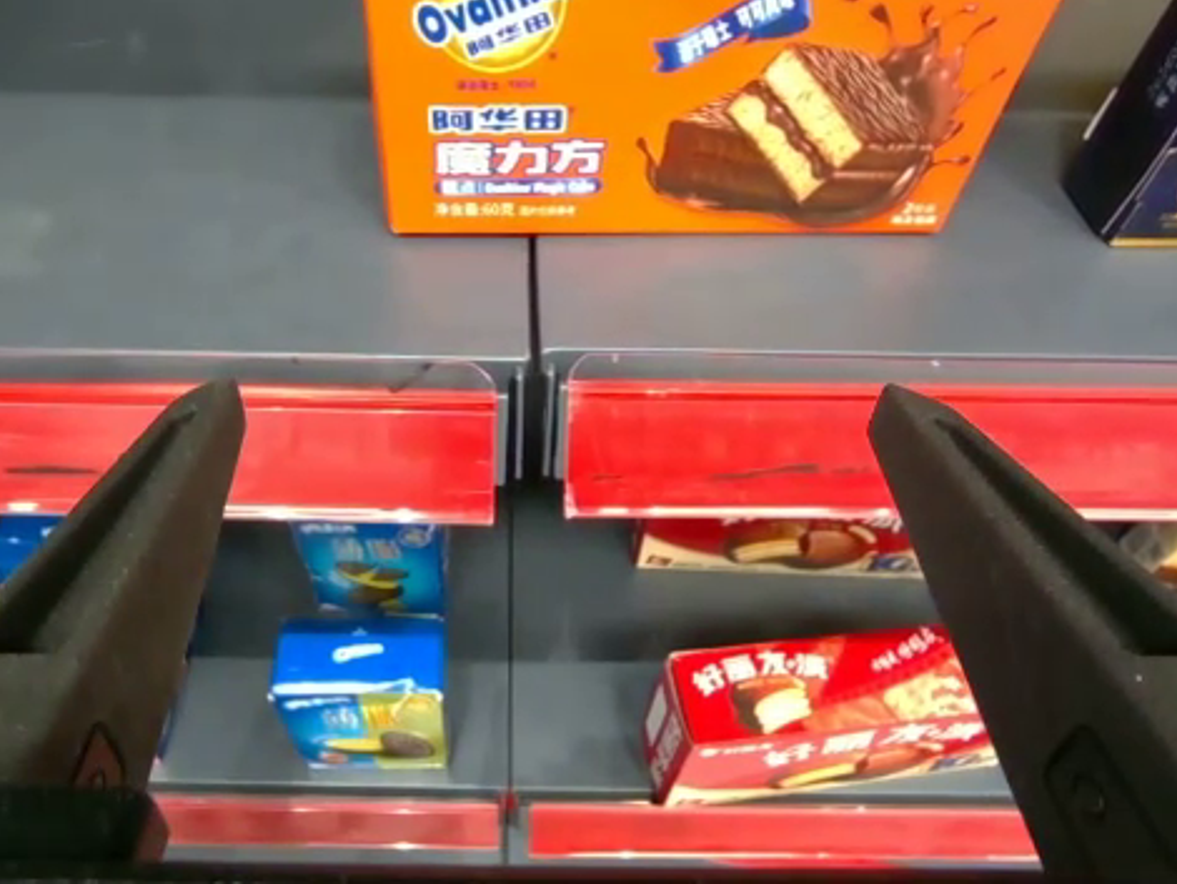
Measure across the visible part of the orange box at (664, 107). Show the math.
True size ≈ 17.9 cm
Opposite edges: (376, 107), (1000, 107)
Apparent size = 1000 - 376 = 624 px
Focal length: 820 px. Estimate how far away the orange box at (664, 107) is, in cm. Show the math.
Depth = focal length · true size / apparent size = 820 · 17.9 / 624 = 23.5 cm
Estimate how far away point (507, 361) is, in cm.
23.3
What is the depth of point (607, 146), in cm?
24.3
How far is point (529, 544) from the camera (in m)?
0.67
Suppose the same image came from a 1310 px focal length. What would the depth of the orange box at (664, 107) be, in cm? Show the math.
Depth = focal length · true size / apparent size = 1310 · 17.9 / 624 = 37.6 cm
